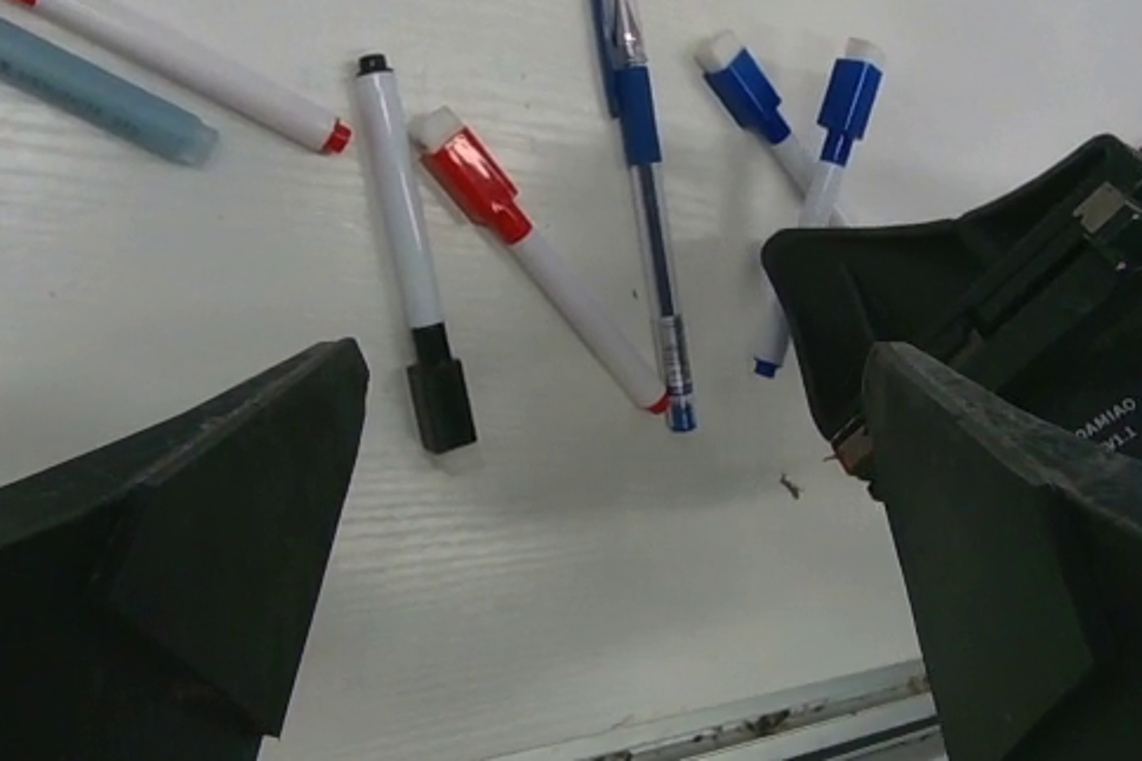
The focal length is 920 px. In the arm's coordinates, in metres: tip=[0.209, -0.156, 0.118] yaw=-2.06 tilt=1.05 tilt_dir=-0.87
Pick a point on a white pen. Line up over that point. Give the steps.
White pen: at (436, 378)
Going straight down, the gripper lands at: (398, 339)
Error right in the picture: about 0.008 m
Error up in the picture: about -0.011 m
Picture right, in the arm's axes = (cos(yaw), sin(yaw)) = (cos(-2.06), sin(-2.06)) = (-0.470, -0.883)
Picture up, in the arm's axes = (-sin(yaw), cos(yaw)) = (0.883, -0.470)
Move = error right * picture right + error up * picture up = 0.008 * (-0.470, -0.883) + (-0.011) * (0.883, -0.470) = (-0.013, -0.002) m
New position = tip + move = (0.209, -0.156) + (-0.013, -0.002) = (0.196, -0.158) m
Distance to move = sqrt((-0.013)^2 + (-0.002)^2) = 0.013 m
Lined up to begin with (within 0.02 m)? 0.013 < 0.02, so yes
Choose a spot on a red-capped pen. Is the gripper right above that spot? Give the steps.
Red-capped pen: at (457, 159)
Going straight down, the gripper lands at: (398, 339)
Error right in the picture: about 0.012 m
Error up in the picture: about 0.047 m
Picture right, in the arm's axes = (cos(yaw), sin(yaw)) = (cos(-2.06), sin(-2.06)) = (-0.470, -0.883)
Picture up, in the arm's axes = (-sin(yaw), cos(yaw)) = (0.883, -0.470)
Move = error right * picture right + error up * picture up = 0.012 * (-0.470, -0.883) + 0.047 * (0.883, -0.470) = (0.036, -0.033) m
New position = tip + move = (0.209, -0.156) + (0.036, -0.033) = (0.245, -0.189) m
Distance to move = sqrt(0.036^2 + (-0.033)^2) = 0.049 m
Lined up (within 0.02 m)? 0.049 >= 0.02, so no
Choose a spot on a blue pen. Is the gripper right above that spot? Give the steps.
Blue pen: at (613, 5)
Going straight down, the gripper lands at: (398, 339)
Error right in the picture: about 0.061 m
Error up in the picture: about 0.097 m
Picture right, in the arm's axes = (cos(yaw), sin(yaw)) = (cos(-2.06), sin(-2.06)) = (-0.470, -0.883)
Picture up, in the arm's axes = (-sin(yaw), cos(yaw)) = (0.883, -0.470)
Move = error right * picture right + error up * picture up = 0.061 * (-0.470, -0.883) + 0.097 * (0.883, -0.470) = (0.057, -0.099) m
New position = tip + move = (0.209, -0.156) + (0.057, -0.099) = (0.266, -0.255) m
Distance to move = sqrt(0.057^2 + (-0.099)^2) = 0.114 m
Lined up (within 0.02 m)? 0.114 >= 0.02, so no
